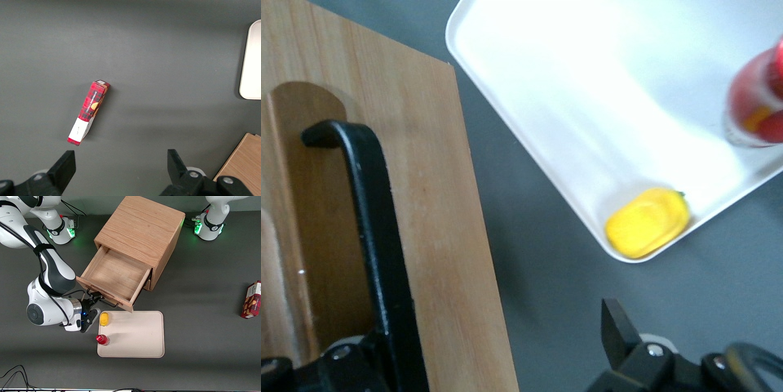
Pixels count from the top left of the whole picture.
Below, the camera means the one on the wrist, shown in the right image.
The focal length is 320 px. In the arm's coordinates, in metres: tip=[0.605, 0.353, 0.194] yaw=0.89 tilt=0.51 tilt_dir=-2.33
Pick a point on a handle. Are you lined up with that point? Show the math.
Handle: at (376, 246)
Spot straight below the gripper: (606, 234)
Offset right in the picture ≈ -0.016 m
Offset up in the picture ≈ 0.041 m, ignoring height (the point only appears below the landing spot because of the viewpoint)
Picture right, in the arm's axes = (cos(yaw), sin(yaw)) = (cos(0.89), sin(0.89)) = (0.629, 0.777)
Picture up, in the arm's axes = (-sin(yaw), cos(yaw)) = (-0.777, 0.629)
Move = offset right * picture right + offset up * picture up = -0.016 * (0.629, 0.777) + 0.041 * (-0.777, 0.629) = (-0.042, 0.013) m
New position = tip + move = (0.605, 0.353) + (-0.042, 0.013) = (0.563, 0.366) m
Length of the move = sqrt((-0.042)^2 + 0.013^2) = 0.044 m
Lined up (within 0.02 m)? 0.044 >= 0.02, so no
